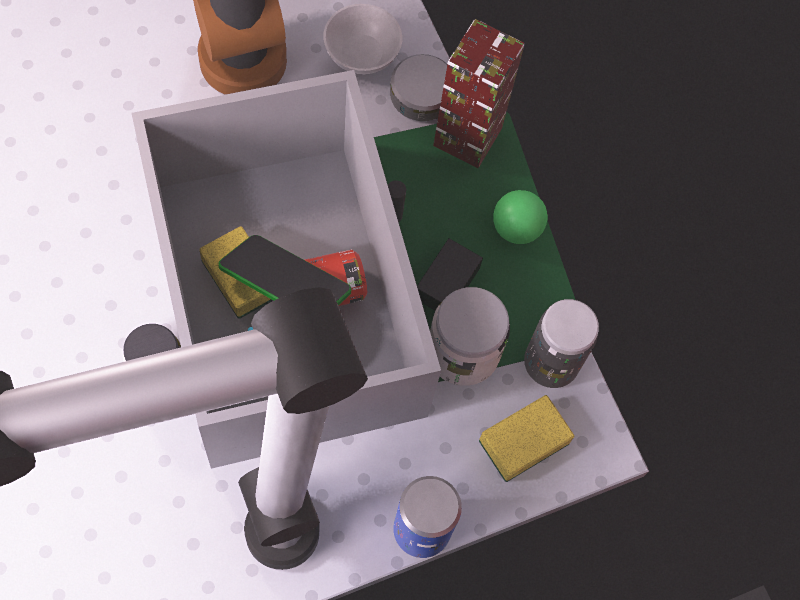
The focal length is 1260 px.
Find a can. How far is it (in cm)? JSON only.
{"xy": [418, 86], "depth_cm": 162.0}
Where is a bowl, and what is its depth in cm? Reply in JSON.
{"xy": [362, 38], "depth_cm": 167.9}
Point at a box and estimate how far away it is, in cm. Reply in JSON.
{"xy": [448, 273], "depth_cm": 152.3}
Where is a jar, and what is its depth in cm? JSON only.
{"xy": [561, 343], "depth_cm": 139.5}
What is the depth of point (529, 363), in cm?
149.0
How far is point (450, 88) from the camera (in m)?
1.489
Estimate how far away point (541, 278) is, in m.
1.565
